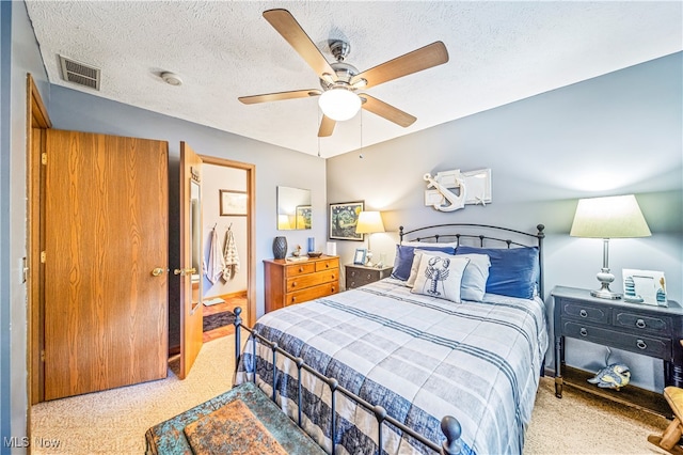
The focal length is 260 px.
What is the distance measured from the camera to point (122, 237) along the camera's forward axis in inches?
89.4

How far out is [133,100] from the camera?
2539mm

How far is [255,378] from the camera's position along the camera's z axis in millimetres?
1646

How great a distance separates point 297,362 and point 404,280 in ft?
5.73

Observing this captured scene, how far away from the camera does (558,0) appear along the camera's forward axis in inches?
56.6

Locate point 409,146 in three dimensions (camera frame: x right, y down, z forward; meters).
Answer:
(0.91, -1.08, 3.46)

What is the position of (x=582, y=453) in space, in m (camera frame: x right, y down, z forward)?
(1.47, 1.38, 1.58)

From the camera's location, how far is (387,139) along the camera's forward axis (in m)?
3.67

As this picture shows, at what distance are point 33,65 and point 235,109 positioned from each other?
1374 millimetres

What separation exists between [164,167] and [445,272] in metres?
2.71

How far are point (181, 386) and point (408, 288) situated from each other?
7.33 ft

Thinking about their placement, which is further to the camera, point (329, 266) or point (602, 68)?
point (329, 266)

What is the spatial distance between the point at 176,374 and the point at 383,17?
337 centimetres

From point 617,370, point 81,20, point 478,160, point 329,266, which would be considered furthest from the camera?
point 329,266

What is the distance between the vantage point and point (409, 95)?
2424 mm

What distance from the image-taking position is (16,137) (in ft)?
4.30

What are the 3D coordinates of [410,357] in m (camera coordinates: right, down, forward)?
(0.34, 0.64, 1.27)

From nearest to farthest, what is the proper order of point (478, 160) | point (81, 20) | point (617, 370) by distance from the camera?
point (81, 20)
point (617, 370)
point (478, 160)

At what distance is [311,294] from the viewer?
3.77 m

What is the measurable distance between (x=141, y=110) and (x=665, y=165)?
460 cm

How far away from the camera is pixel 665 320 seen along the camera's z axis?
1700mm

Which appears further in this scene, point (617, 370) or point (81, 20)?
point (617, 370)

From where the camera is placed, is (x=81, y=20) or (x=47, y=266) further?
(x=47, y=266)
